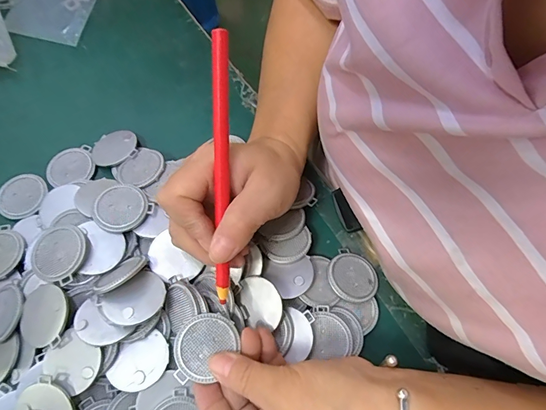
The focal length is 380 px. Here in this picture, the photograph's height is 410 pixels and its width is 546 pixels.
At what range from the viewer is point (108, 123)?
35.0cm

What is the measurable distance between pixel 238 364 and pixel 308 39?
246 millimetres

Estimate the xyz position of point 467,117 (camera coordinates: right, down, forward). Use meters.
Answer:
(0.083, -0.037, 0.163)

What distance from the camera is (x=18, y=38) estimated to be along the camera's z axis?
1.260 ft

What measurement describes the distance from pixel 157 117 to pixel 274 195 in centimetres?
18.2

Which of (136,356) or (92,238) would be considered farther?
(92,238)

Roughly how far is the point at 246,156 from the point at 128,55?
0.756 ft

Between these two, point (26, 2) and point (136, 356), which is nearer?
point (136, 356)

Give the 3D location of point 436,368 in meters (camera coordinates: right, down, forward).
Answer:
(0.118, 0.118, 0.275)

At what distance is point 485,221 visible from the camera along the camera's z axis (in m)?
0.183

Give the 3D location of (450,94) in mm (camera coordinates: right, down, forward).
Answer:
(78, -48, 167)

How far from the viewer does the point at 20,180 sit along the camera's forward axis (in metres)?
0.327

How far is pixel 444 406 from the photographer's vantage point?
0.642 ft

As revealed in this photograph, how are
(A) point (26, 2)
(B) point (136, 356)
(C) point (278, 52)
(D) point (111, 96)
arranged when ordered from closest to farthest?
1. (B) point (136, 356)
2. (C) point (278, 52)
3. (D) point (111, 96)
4. (A) point (26, 2)

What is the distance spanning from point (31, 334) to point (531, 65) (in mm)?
316

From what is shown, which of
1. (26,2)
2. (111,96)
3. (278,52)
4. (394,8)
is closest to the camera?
(394,8)

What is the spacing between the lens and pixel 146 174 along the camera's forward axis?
31.3 centimetres

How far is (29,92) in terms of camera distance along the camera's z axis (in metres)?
0.365

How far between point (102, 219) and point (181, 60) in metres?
0.191

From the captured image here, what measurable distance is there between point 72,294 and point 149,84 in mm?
212

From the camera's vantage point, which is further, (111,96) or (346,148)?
(111,96)

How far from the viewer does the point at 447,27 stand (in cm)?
16.7

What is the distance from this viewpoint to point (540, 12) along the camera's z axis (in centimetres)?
14.0
